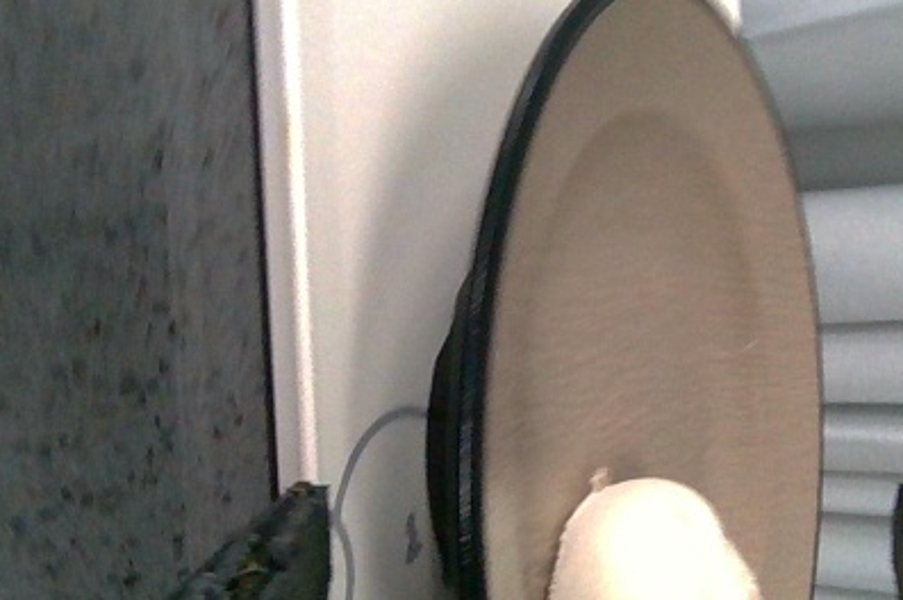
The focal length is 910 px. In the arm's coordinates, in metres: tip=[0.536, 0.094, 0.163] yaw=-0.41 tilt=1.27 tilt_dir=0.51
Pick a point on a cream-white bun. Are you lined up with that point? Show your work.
Cream-white bun: pixel (651, 592)
Going straight down, the gripper lands at: (88, 531)
Offset right in the image ≈ 0.093 m
Offset up in the image ≈ -0.004 m
Image right, in the arm's axes = (cos(yaw), sin(yaw)) = (cos(-0.41), sin(-0.41)) = (0.917, -0.399)
Image up, in the arm's axes = (-sin(yaw), cos(yaw)) = (0.399, 0.917)
Move = offset right * image right + offset up * image up = 0.093 * (0.917, -0.399) + (-0.004) * (0.399, 0.917) = (0.084, -0.041) m
Target = tip + move = (0.536, 0.094) + (0.084, -0.041) = (0.620, 0.053) m
Length of the move = sqrt(0.084^2 + (-0.041)^2) = 0.093 m
Lined up (within 0.02 m)? 0.093 >= 0.02, so no
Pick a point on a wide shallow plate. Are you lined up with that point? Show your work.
Wide shallow plate: pixel (631, 337)
Going straight down, the gripper lands at: (88, 531)
Offset right in the image ≈ 0.127 m
Offset up in the image ≈ 0.063 m
Image right, in the arm's axes = (cos(yaw), sin(yaw)) = (cos(-0.41), sin(-0.41)) = (0.917, -0.399)
Image up, in the arm's axes = (-sin(yaw), cos(yaw)) = (0.399, 0.917)
Move = offset right * image right + offset up * image up = 0.127 * (0.917, -0.399) + 0.063 * (0.399, 0.917) = (0.142, 0.007) m
Target = tip + move = (0.536, 0.094) + (0.142, 0.007) = (0.678, 0.101) m
Length of the move = sqrt(0.142^2 + 0.007^2) = 0.142 m
Lined up (within 0.02 m)? 0.142 >= 0.02, so no
